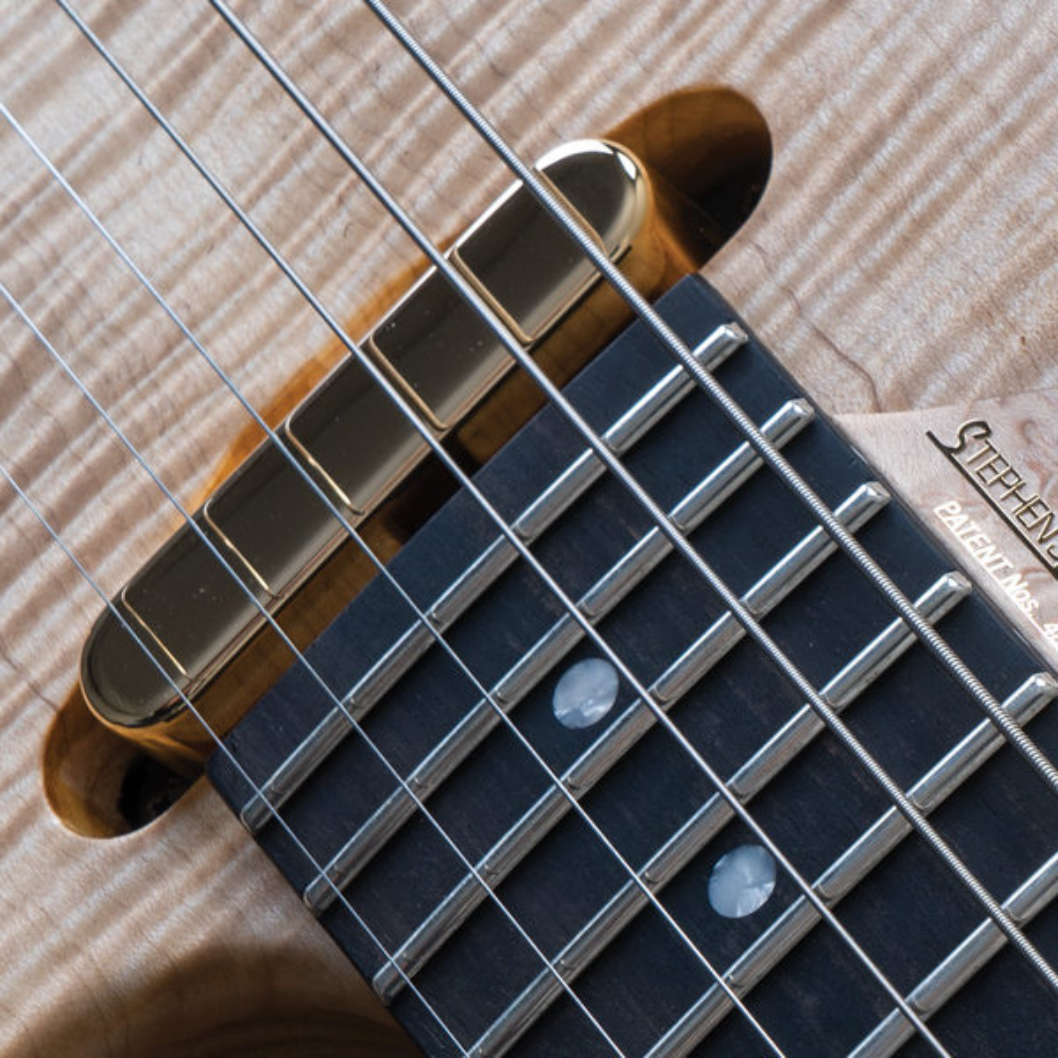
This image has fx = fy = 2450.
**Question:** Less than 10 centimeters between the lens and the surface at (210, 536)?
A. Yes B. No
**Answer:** B

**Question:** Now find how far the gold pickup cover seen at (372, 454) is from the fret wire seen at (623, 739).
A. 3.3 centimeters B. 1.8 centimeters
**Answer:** A

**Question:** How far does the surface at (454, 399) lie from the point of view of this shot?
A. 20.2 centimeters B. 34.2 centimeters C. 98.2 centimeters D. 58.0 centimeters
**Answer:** A

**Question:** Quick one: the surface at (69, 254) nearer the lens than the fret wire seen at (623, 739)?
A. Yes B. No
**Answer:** B

